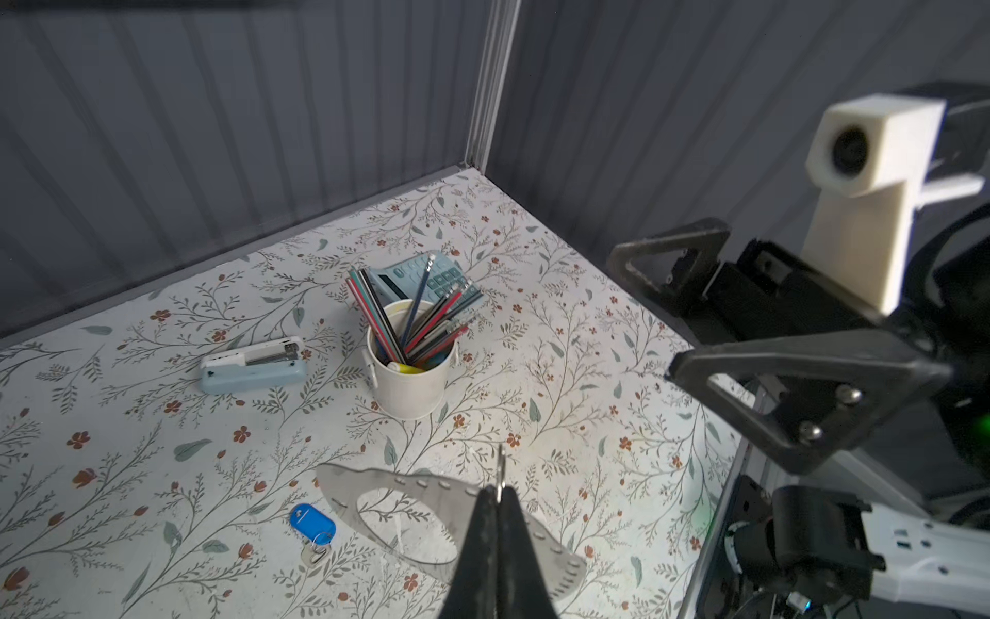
Query: The pale blue stapler at <259, 366>: how wide? Report lengths in centimeters. Answer in a sentence.
Result: The pale blue stapler at <259, 366> has a width of 5 cm.
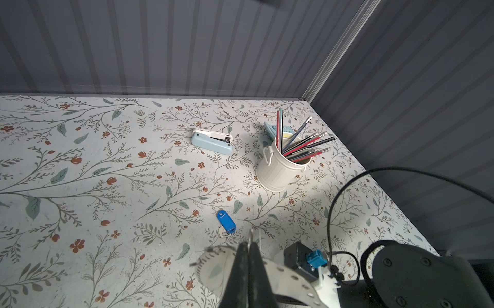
Query: The smooth pale blue stapler at <215, 141>: how wide? Report lengths in centimeters. Answer in a sentence.
Result: The smooth pale blue stapler at <215, 141> has a width of 5 cm.
